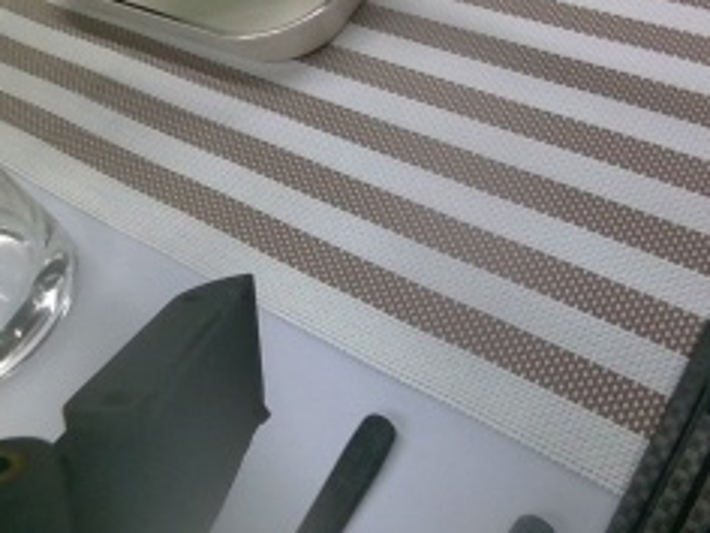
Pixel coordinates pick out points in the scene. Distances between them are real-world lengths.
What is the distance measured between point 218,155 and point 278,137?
0.021 meters

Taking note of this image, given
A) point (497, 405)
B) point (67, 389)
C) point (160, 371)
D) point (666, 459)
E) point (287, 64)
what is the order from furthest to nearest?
point (287, 64) > point (67, 389) > point (497, 405) > point (666, 459) > point (160, 371)

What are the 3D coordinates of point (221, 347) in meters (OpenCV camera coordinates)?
(-0.014, 0.009, 0.074)

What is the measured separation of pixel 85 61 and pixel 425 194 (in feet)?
0.511

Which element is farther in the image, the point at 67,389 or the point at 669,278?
the point at 67,389

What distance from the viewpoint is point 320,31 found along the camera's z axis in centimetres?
22.4

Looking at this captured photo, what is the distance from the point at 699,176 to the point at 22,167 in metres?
0.225

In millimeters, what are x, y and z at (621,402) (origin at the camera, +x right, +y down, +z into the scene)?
(63, 32, 148)

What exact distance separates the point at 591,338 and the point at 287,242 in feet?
0.300

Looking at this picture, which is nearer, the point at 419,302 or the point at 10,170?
the point at 419,302

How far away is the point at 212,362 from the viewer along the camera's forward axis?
71mm

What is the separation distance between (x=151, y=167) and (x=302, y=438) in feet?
0.368

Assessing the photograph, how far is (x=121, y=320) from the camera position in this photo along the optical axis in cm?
20.1

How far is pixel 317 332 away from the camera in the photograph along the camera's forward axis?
180 millimetres

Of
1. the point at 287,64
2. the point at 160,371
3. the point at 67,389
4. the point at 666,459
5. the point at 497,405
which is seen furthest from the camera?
the point at 287,64

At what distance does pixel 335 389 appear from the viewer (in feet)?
0.560

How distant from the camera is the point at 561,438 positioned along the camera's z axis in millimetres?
148

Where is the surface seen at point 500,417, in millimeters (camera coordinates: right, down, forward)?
(35, 36, 154)

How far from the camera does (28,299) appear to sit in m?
0.209

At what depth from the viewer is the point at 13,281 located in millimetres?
212

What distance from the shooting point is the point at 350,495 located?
0.154m

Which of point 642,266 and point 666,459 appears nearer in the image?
point 666,459
